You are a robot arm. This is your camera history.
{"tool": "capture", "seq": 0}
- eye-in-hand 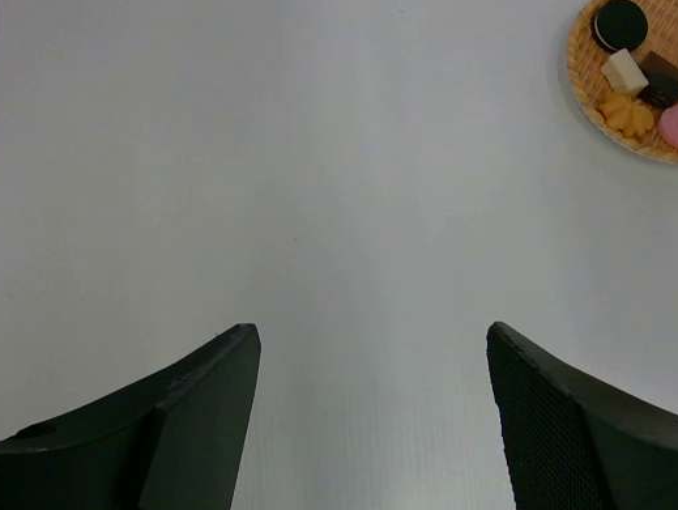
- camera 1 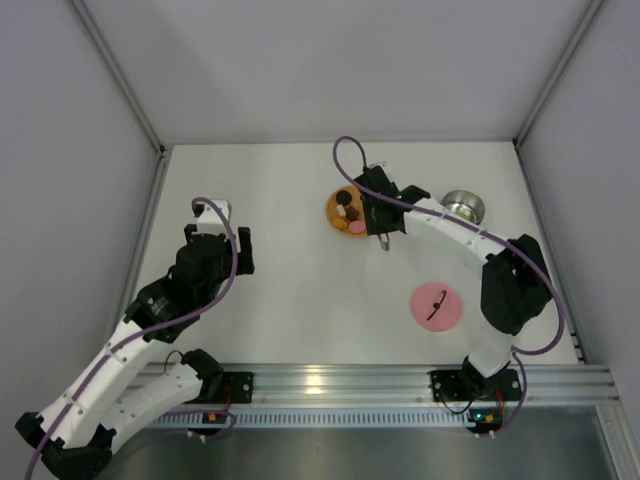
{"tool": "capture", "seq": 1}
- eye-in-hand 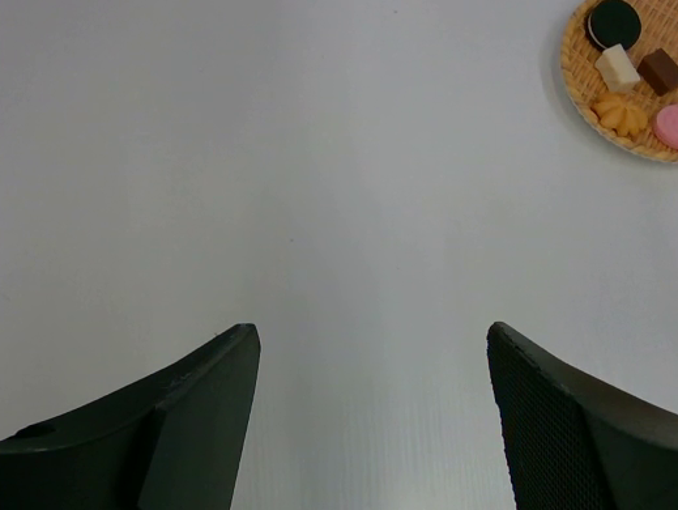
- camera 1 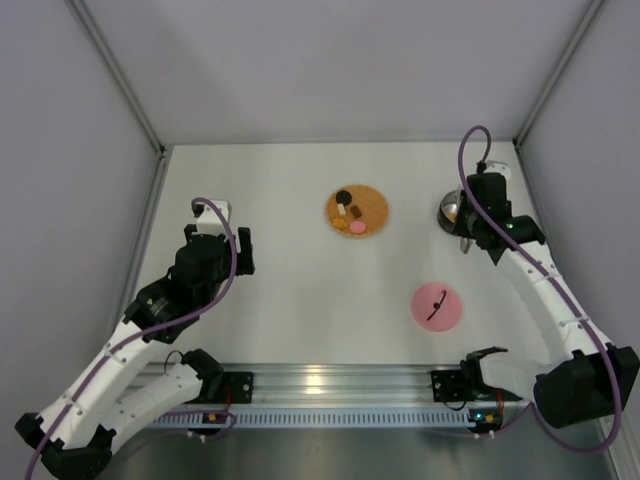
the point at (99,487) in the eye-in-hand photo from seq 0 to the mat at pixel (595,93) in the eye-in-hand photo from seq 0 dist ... 450 mm
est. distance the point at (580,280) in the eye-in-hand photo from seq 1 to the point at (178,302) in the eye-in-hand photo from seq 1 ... 309 mm
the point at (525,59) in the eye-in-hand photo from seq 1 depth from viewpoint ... 440 mm
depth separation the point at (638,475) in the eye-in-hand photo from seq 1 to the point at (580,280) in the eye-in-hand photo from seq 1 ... 321 mm
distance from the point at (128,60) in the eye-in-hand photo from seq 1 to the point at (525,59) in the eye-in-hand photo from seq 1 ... 349 mm
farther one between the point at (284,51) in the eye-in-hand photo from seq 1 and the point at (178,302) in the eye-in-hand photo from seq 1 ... The point at (284,51) in the eye-in-hand photo from seq 1
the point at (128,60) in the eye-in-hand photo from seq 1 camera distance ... 462 mm
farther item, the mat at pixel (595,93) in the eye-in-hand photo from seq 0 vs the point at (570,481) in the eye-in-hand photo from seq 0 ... The mat at pixel (595,93) in the eye-in-hand photo from seq 0
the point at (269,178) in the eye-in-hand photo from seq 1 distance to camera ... 421 mm
